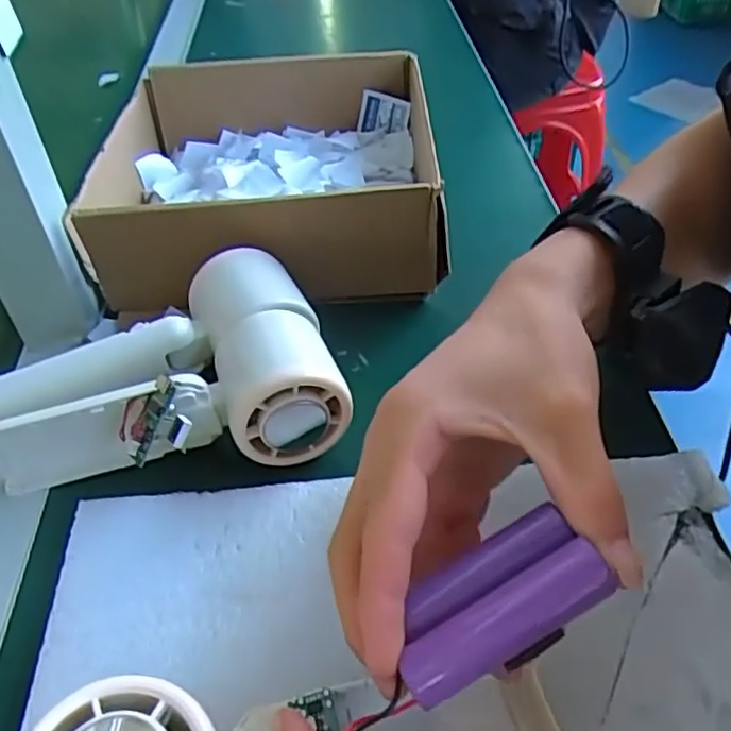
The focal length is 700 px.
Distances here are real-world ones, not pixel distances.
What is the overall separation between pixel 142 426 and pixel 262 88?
0.330 metres

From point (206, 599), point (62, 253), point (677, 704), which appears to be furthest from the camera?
point (62, 253)

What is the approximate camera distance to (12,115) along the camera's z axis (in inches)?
13.16

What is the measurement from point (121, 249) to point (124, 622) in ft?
0.677

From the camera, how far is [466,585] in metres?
0.209

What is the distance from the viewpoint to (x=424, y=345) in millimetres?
400

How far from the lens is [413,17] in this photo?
0.971 meters

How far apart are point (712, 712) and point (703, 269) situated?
211 mm

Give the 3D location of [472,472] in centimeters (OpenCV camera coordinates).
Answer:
(3.9, 3.9, 25.5)

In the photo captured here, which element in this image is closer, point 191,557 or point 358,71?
point 191,557

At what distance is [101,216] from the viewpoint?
1.210ft

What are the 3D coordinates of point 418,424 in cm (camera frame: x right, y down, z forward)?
(1.6, 1.8, 21.4)

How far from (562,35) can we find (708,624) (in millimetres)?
1169

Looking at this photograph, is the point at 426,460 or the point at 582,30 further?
the point at 582,30

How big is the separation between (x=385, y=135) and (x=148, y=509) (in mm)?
337

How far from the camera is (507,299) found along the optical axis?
24.9 cm

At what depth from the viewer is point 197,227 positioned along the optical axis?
0.378m

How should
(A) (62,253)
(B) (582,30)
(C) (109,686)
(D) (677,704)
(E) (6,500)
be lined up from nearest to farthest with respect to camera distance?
(C) (109,686) → (D) (677,704) → (E) (6,500) → (A) (62,253) → (B) (582,30)

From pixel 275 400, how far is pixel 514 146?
354 mm

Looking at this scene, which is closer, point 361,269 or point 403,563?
point 403,563

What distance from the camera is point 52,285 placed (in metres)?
0.381

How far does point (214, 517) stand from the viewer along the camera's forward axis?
11.92 inches

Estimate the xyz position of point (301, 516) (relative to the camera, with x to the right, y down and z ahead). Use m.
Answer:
(-0.028, 0.065, 0.298)
